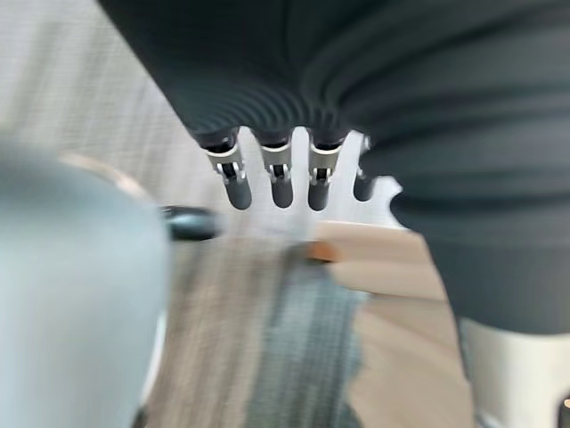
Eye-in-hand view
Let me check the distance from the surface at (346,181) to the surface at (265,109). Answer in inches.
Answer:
Just about 23 inches.
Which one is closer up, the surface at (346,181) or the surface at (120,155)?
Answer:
The surface at (120,155) is the nearer one.
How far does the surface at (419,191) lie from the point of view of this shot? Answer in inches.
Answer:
About 3 inches from the camera.
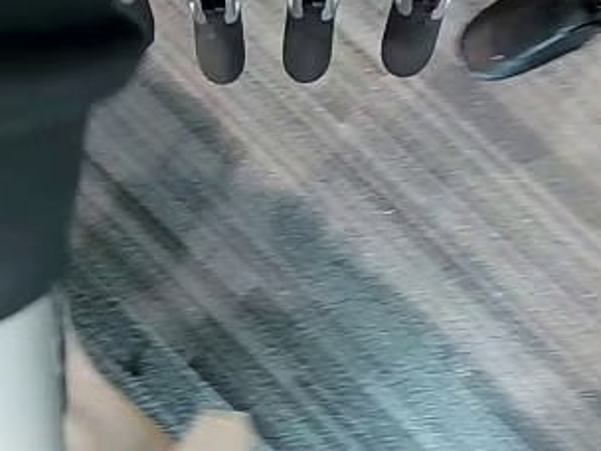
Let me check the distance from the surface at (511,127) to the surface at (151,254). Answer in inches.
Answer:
Just about 14 inches.
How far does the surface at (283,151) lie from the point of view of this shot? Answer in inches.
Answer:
About 22 inches from the camera.
